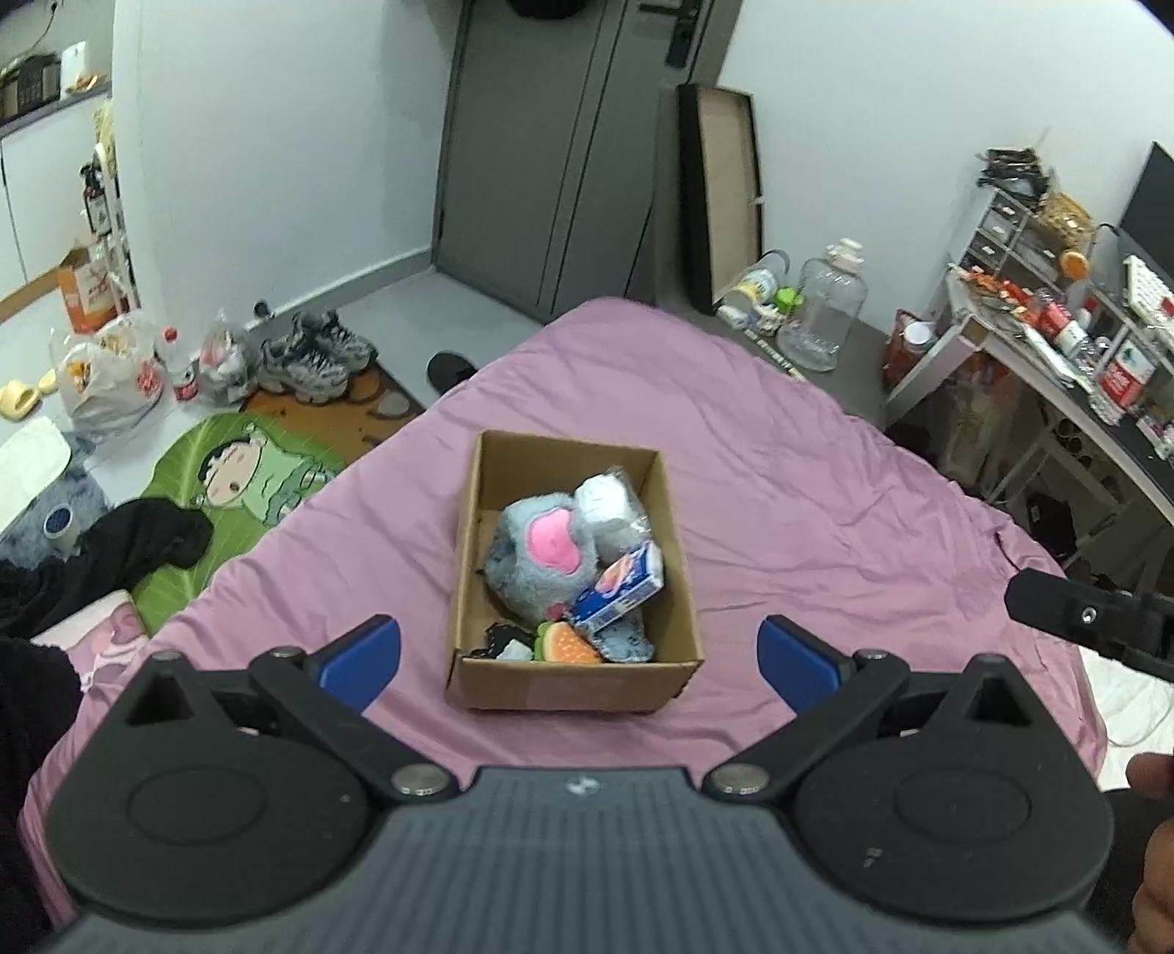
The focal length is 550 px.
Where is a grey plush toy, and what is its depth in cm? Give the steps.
Location: (540, 561)
Edge pixels: (512, 504), (564, 610)
Size in the image = sqrt((564 - 512)**2 + (610 - 504)**2) = 118 px
Real size ~ 8.9 cm
Distance = focal length * real size / size in the image = 550 * 8.9 / 118 = 41.5 cm
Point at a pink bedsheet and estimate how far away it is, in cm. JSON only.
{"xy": [805, 518], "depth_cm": 57.2}
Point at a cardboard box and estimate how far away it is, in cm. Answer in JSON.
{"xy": [511, 468], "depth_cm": 46.4}
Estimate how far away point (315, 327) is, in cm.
118.1
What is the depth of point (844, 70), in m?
0.775
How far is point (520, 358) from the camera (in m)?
0.667
